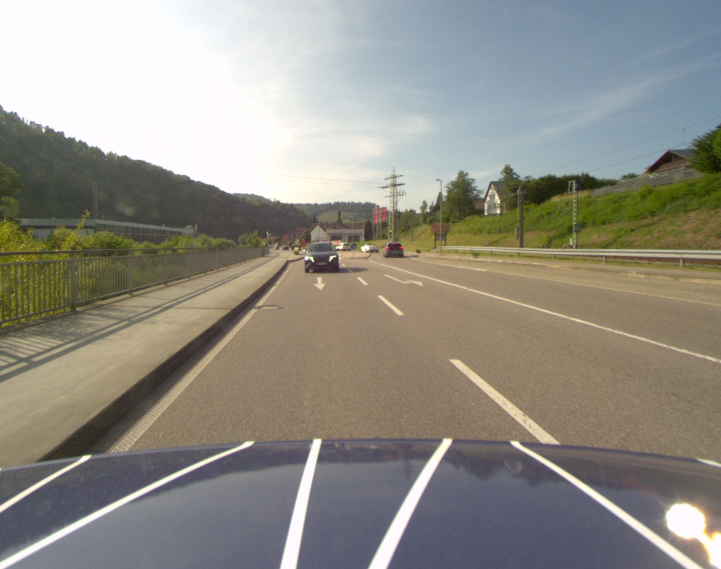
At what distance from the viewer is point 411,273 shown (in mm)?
19609

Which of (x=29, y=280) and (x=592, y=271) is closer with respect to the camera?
(x=29, y=280)

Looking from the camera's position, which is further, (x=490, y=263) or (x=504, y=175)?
(x=504, y=175)

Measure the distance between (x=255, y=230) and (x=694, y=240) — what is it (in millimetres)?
37268

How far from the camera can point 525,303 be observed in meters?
10.3

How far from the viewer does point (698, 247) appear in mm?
27269

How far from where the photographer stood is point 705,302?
10193 mm

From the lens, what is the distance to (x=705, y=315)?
879 centimetres

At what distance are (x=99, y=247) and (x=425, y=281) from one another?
61818 mm

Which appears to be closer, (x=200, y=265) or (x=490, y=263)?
(x=200, y=265)

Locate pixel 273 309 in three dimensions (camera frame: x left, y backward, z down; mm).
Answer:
(2332, -9963, 625)

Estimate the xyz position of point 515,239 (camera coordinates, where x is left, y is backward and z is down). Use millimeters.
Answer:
(-21423, -56905, -6663)

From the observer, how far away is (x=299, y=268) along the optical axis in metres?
25.4

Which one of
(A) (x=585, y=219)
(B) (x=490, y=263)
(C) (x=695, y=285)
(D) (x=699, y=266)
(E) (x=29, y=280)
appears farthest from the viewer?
(A) (x=585, y=219)

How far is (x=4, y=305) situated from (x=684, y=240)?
36074mm

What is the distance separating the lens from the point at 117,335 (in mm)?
6095

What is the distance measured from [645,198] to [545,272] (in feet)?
95.4

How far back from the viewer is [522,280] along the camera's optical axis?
15.8 meters

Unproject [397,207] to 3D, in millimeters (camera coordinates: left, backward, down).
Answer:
(-6090, -68110, -13702)

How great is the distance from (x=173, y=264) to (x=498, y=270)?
49.1ft

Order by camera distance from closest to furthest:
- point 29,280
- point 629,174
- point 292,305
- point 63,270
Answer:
point 29,280 < point 63,270 < point 292,305 < point 629,174

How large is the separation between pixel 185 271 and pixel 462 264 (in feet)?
55.3

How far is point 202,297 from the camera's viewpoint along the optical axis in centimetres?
1050
